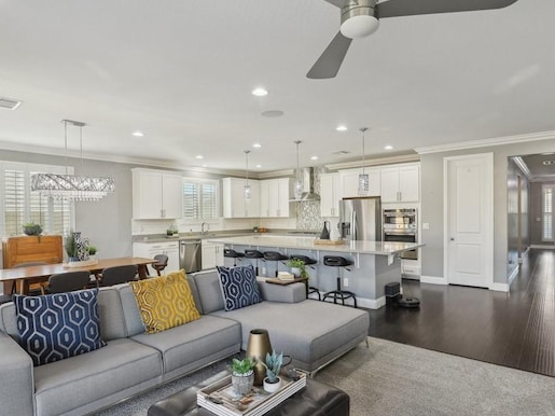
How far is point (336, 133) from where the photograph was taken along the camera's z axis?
5445mm

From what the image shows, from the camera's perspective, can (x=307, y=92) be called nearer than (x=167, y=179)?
Yes

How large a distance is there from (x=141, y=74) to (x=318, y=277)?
4010 millimetres

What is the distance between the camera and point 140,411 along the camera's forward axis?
2542mm

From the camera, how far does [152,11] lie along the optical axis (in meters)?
2.18

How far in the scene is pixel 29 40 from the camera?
2542 millimetres

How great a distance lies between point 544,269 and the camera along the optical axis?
807 cm

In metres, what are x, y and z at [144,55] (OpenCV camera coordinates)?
(-1.04, -1.20, 2.78)

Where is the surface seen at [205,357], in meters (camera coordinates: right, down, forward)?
(-0.60, 1.24, 2.90)

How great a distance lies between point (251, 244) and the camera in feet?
20.4

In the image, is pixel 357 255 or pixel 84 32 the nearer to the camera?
pixel 84 32

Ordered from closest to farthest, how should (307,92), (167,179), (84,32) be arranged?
(84,32), (307,92), (167,179)

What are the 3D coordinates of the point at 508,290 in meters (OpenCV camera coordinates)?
(4.00, 1.43, 5.89)

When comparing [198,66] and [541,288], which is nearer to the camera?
[198,66]

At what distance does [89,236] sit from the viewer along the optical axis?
6891 millimetres

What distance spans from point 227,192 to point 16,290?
5539 mm

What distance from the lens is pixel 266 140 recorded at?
5.94 m

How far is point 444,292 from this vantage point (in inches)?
232

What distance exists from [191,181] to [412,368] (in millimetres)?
6927

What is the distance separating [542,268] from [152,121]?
9.21 metres

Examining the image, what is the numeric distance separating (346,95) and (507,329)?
333 cm

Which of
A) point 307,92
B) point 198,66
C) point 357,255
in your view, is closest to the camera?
point 198,66

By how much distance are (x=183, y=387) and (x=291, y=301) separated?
4.49 feet
